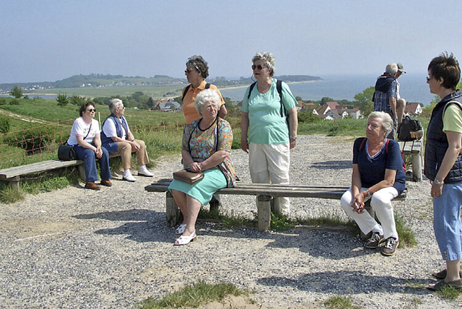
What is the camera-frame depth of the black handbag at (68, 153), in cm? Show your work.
Opposite edges: (57, 154), (76, 155)
Actual size parallel to the image plane ~ 34.5 cm
Size in the image = sqrt((76 - 57)**2 + (155 - 154)**2) = 19 px
Focal length ~ 430 px
Distance from the camera = focal length * actual size / size in the image = 430 * 34.5 / 19 = 780.8 cm
